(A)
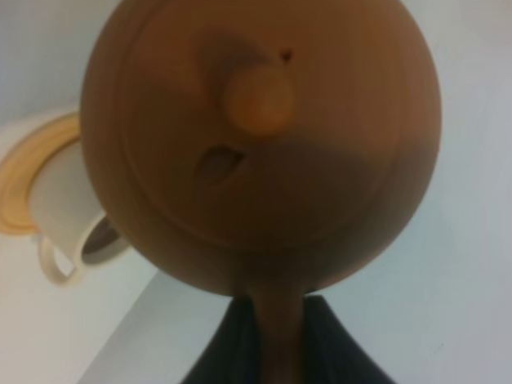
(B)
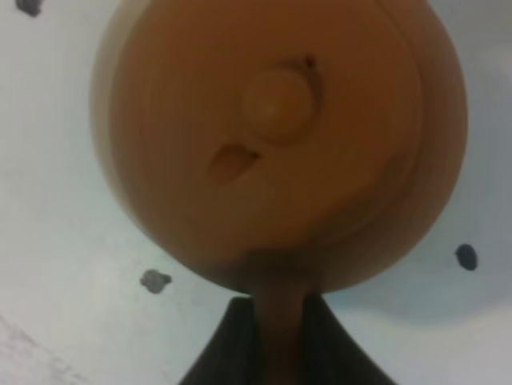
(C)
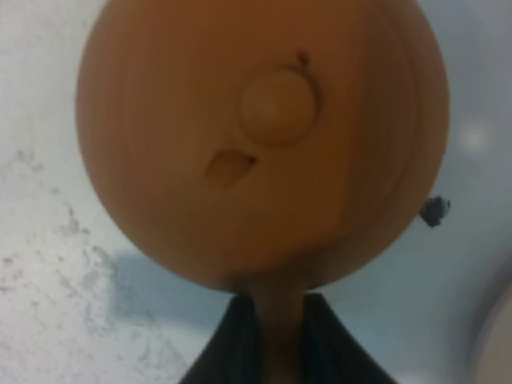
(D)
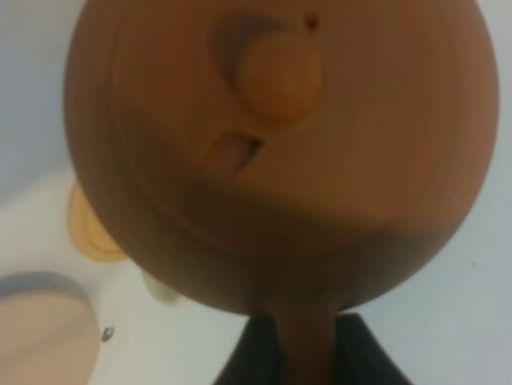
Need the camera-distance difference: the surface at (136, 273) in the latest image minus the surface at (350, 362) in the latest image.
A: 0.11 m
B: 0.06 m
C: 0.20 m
C: 0.20 m
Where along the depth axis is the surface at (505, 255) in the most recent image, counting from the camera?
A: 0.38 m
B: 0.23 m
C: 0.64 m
A: 0.38 m
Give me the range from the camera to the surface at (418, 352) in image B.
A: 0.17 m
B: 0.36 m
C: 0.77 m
A: 0.17 m
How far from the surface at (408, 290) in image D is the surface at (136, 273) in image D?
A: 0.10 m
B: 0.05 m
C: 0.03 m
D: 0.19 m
D: 0.19 m
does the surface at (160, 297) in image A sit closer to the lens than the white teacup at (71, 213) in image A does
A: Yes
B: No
B: No
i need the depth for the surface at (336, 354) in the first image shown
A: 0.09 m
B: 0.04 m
A: 0.09 m
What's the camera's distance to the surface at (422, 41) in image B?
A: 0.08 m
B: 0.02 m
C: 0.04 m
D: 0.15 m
D: 0.15 m
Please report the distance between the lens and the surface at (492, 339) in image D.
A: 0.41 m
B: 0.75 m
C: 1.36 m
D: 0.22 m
A: 0.41 m
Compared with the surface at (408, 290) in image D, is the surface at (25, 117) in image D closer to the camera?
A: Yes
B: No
A: Yes
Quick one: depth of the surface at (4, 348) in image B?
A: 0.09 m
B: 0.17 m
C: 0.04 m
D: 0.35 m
B: 0.17 m
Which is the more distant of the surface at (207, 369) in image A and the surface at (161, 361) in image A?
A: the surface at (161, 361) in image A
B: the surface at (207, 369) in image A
A: the surface at (161, 361) in image A
